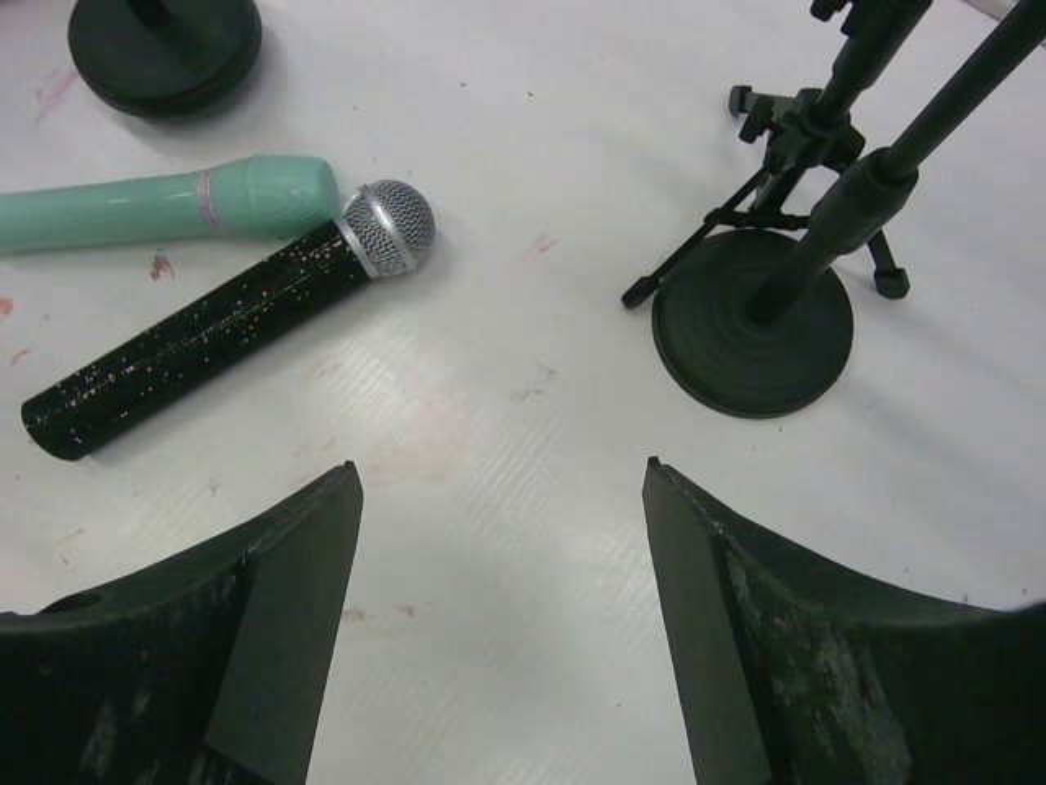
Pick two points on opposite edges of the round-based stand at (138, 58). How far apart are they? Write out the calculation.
True span ≈ 10.3 cm
Edges: (74, 58), (255, 58)
Span in pixels = 255 − 74 = 181 px
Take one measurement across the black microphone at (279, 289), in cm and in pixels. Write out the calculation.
True span ≈ 22.9 cm
Edges: (28, 431), (426, 206)
Span in pixels = √((426 − 28)² + (431 − 206)²) = 457 px
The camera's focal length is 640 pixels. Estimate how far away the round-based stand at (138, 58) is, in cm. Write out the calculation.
Depth = focal length × true span / span in pixels = 640 × 10.3 / 181 = 36.4 cm
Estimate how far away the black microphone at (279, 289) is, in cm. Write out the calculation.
Depth = focal length × true span / span in pixels = 640 × 22.9 / 457 = 32.1 cm
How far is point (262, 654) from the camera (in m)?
0.093
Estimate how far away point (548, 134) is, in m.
0.398
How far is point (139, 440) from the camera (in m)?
0.349
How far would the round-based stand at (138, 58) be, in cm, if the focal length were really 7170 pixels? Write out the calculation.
Depth = focal length × true span / span in pixels = 7170 × 10.3 / 181 = 408.0 cm
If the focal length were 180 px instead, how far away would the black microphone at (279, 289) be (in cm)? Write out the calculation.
Depth = focal length × true span / span in pixels = 180 × 22.9 / 457 = 9.0 cm
